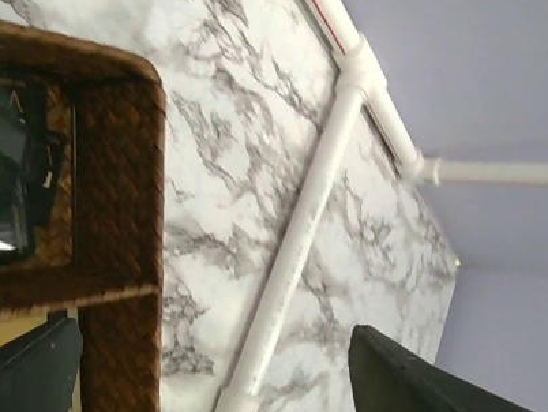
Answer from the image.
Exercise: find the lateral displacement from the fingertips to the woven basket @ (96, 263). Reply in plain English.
For the woven basket: 7.1 cm to the left.
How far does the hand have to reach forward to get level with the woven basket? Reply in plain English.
Approximately 11.8 cm.
